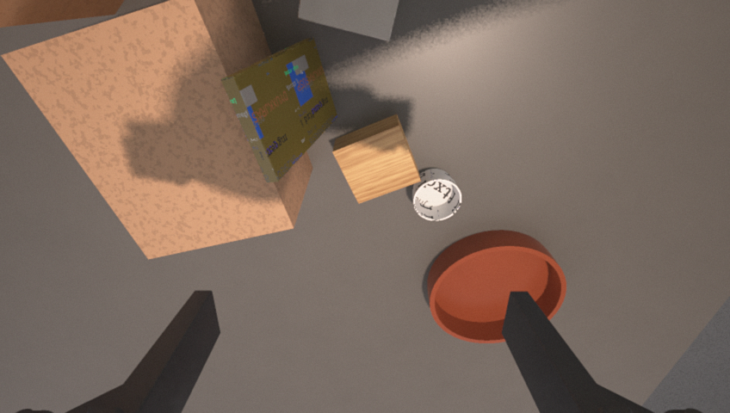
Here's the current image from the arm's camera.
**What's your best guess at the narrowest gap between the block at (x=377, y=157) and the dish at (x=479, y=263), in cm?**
8.7 centimetres

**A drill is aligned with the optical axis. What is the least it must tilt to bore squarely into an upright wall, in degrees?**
59 degrees

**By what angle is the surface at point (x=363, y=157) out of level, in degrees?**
0 degrees

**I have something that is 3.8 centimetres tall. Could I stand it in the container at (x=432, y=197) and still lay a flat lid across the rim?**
no

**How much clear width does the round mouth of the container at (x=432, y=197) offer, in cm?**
3.6 centimetres

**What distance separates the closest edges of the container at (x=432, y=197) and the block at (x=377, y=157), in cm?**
0.5 centimetres

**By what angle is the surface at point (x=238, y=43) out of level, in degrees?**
90 degrees

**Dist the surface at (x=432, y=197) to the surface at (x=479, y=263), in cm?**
9.2 centimetres

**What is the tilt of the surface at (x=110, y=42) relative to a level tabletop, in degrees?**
0 degrees

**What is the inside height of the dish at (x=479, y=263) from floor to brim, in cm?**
2.4 centimetres

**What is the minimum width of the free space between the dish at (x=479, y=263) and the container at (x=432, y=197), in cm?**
4.4 centimetres

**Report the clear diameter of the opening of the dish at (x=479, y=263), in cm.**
11.8 centimetres

